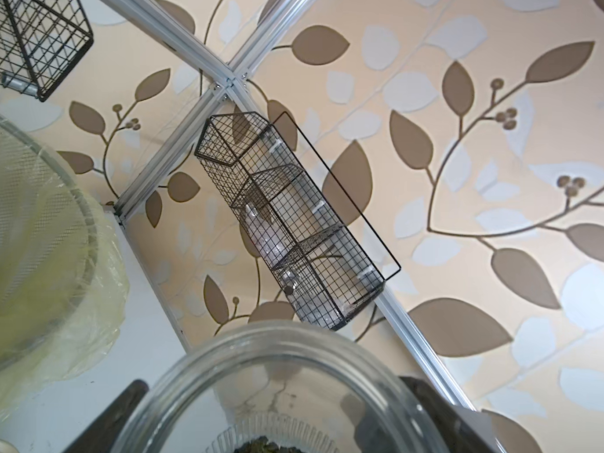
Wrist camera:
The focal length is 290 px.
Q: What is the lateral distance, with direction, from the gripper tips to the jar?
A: Left by 0.3 centimetres
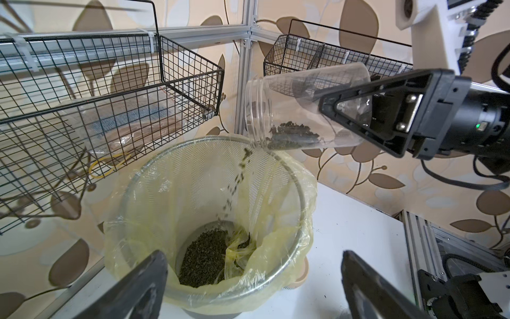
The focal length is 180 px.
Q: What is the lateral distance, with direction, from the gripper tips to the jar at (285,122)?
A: Right by 3.5 centimetres
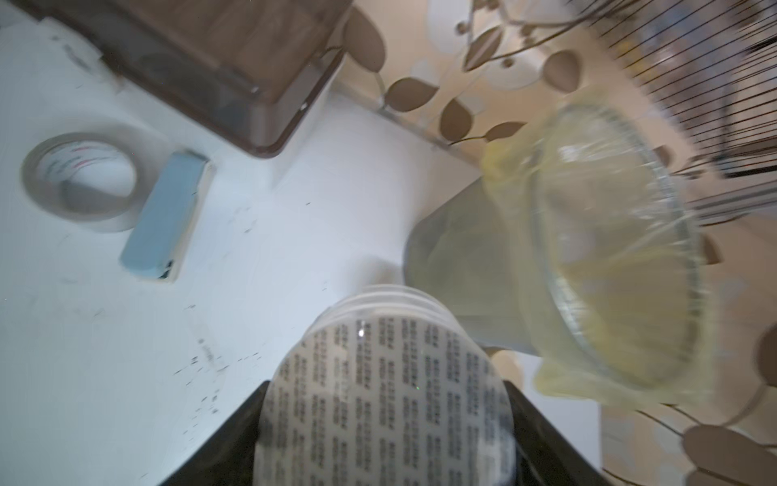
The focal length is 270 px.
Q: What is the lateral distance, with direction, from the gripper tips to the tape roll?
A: Left by 35.9 centimetres
